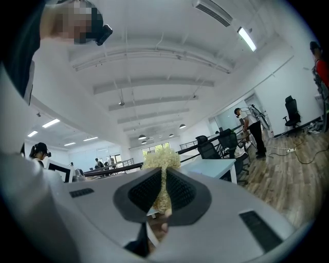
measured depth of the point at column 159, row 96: 3.96 meters
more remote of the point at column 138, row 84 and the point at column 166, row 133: the point at column 166, row 133
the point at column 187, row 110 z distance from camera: 6.22 meters
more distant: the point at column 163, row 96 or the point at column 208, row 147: the point at column 163, row 96
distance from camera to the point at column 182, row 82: 3.08 meters
